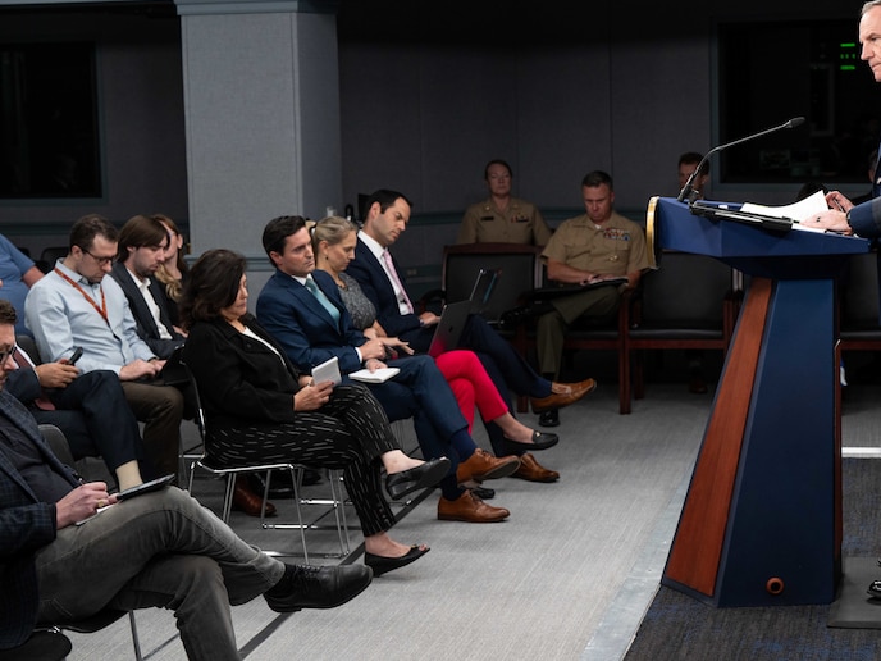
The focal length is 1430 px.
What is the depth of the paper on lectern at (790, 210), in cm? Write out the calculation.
Opposite edges: (740, 211), (825, 197)
True size ≈ 24.8 cm
Size in the image = sqrt((825 - 740)^2 + (211 - 197)^2) = 86 px
Distance from the camera = focal length * true size / size in the image = 1430 * 24.8 / 86 = 412.4 cm
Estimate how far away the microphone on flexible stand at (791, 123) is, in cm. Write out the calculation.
Opposite edges: (678, 200), (795, 116)
True size ≈ 41.4 cm
Size in the image = sqrt((795 - 678)^2 + (200 - 116)^2) = 144 px
Distance from the camera = focal length * true size / size in the image = 1430 * 41.4 / 144 = 411.1 cm
